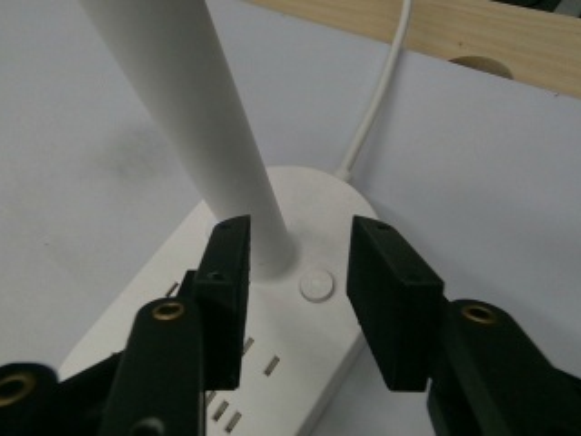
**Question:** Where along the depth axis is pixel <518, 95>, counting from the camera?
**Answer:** Estimated at 0.221 m.

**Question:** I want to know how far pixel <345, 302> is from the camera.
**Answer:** Depth: 0.155 m.

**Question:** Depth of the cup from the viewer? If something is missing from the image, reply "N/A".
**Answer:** N/A

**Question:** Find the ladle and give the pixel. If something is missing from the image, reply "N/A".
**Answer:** N/A

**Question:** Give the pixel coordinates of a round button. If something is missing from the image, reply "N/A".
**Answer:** <316, 282>

